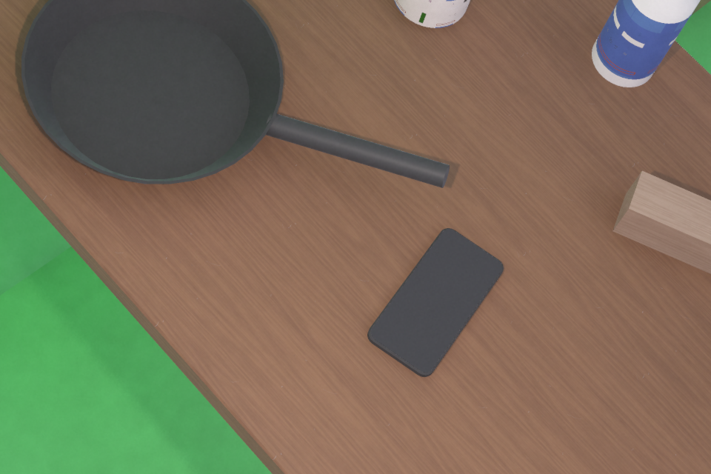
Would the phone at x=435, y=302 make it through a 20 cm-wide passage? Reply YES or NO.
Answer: YES
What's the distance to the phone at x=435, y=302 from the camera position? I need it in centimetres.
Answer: 146
